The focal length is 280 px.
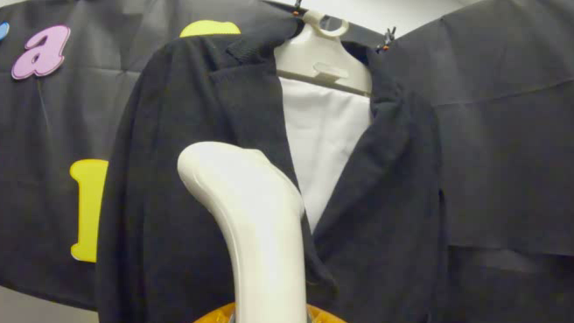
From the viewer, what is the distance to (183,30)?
2.336 ft

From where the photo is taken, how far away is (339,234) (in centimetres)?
26.9

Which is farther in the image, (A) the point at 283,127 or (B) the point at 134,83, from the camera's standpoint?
(B) the point at 134,83

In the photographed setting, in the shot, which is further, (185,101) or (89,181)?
(89,181)

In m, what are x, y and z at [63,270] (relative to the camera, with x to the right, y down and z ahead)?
(-0.626, 0.325, 0.536)

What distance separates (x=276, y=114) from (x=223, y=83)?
6.2cm

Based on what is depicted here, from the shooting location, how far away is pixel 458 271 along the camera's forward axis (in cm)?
49.9

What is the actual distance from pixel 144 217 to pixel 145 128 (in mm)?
101

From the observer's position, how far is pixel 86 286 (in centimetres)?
55.5

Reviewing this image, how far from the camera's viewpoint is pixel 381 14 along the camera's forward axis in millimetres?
1037

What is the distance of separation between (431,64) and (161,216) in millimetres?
794

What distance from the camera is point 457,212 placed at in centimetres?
54.4

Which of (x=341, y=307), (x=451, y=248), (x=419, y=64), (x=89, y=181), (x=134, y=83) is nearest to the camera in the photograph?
(x=341, y=307)

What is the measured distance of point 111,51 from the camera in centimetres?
63.0

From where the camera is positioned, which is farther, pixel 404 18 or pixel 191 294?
pixel 404 18

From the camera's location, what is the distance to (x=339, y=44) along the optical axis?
35.5cm

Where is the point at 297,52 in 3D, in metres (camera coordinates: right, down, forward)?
(0.013, -0.156, 0.327)

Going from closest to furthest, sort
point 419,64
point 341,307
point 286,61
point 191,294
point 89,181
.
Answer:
point 191,294
point 341,307
point 286,61
point 89,181
point 419,64

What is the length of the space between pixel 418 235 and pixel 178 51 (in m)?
0.370

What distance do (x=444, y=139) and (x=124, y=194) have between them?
0.669m

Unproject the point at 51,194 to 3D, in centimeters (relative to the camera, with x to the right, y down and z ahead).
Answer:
(-62.9, 7.7, 54.9)

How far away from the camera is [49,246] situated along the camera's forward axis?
53.1cm

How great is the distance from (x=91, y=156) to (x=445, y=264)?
31.68 inches
